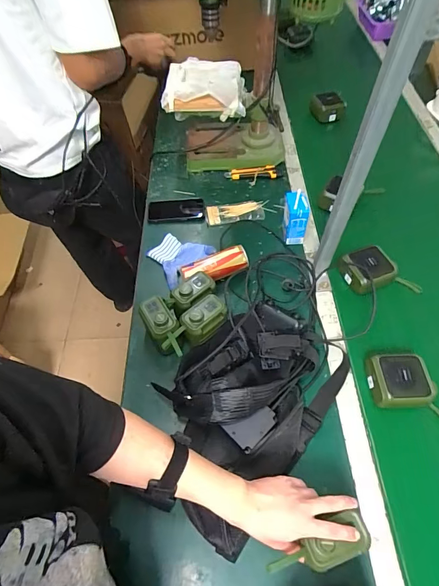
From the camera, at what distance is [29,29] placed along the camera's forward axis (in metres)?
0.64

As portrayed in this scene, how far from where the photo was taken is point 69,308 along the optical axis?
1.75 metres

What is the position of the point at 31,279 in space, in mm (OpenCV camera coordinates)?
(-965, -71, 1764)

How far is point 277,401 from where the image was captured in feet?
1.97

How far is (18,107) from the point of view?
71.2 cm

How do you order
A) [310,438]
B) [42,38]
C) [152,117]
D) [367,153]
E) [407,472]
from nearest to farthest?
[367,153], [310,438], [42,38], [407,472], [152,117]

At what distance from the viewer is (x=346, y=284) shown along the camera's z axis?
0.77m

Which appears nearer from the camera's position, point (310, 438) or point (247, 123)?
point (310, 438)

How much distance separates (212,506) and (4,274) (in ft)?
5.92

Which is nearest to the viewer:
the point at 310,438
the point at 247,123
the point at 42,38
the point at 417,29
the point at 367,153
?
the point at 417,29

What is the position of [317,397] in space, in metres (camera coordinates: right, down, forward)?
(0.178, 0.190, 0.637)

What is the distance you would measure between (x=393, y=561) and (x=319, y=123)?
112.4 centimetres

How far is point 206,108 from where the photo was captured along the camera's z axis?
0.86 m

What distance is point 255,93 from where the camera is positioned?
89.4 centimetres

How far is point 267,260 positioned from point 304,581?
1.869ft

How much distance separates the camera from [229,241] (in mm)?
850

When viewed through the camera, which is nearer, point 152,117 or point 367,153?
point 367,153

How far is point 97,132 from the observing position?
84.0cm

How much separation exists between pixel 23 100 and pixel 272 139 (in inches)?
24.63

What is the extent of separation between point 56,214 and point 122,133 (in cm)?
36.8

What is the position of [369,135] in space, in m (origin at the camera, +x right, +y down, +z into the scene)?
(0.212, -0.223, 0.491)

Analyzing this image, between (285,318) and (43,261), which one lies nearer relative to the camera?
(285,318)

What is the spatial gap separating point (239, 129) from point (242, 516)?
3.182 ft
